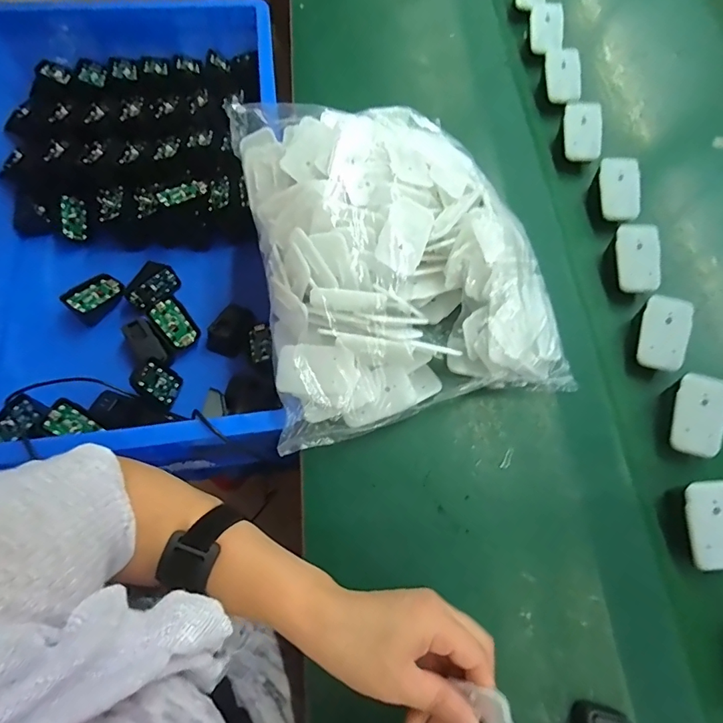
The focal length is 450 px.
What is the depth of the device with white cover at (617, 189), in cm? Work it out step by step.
Opposite edges: (605, 157), (605, 230)
Real span ~ 8.5 cm
Span in the image = 230 - 157 = 73 px
Distance = focal length * real span / span in the image = 450 * 8.5 / 73 = 52.4 cm
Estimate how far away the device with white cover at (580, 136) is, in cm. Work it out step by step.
Opposite edges: (582, 102), (582, 162)
Real span ~ 7.6 cm
Span in the image = 162 - 102 = 60 px
Distance = focal length * real span / span in the image = 450 * 7.6 / 60 = 57.0 cm
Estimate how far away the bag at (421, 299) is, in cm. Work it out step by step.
Opposite edges: (285, 105), (336, 443)
Real span ~ 35.2 cm
Span in the image = sqrt((336 - 285)**2 + (443 - 105)**2) = 342 px
Distance = focal length * real span / span in the image = 450 * 35.2 / 342 = 46.3 cm
